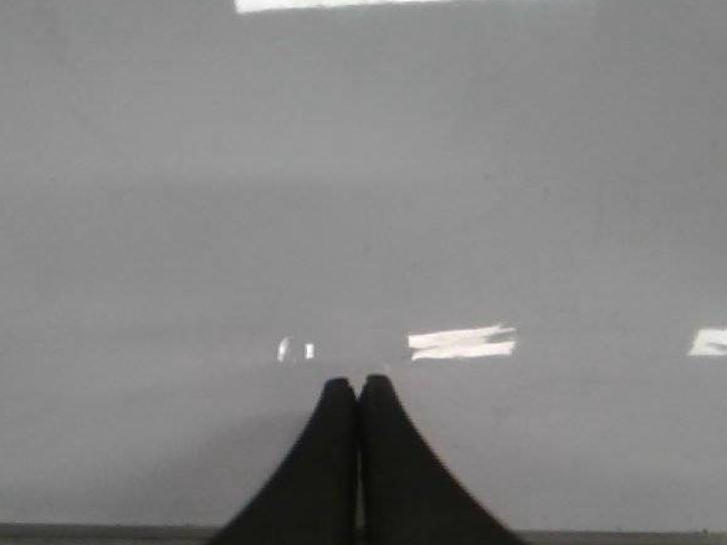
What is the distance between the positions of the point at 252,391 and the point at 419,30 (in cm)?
9.5

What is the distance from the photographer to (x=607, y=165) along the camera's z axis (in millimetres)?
145

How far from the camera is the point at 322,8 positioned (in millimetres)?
145

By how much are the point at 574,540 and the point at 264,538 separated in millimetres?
103

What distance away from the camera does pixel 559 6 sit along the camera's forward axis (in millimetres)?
144

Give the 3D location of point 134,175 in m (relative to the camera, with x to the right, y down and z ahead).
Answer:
(-0.055, -0.024, 0.147)

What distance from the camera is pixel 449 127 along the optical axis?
0.145 meters

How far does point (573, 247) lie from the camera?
145 millimetres

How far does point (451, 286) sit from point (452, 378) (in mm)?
22

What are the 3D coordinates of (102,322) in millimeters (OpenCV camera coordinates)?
(-63, 12, 147)

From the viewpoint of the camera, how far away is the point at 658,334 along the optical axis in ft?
0.477

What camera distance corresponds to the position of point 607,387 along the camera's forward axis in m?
0.146

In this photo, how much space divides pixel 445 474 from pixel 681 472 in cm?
9.2

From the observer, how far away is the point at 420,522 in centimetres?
7.0

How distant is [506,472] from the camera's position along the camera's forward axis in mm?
146

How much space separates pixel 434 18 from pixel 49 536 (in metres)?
0.153

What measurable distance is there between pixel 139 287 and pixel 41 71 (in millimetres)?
58

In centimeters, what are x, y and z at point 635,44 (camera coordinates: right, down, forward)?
(6.4, -5.4, 14.4)
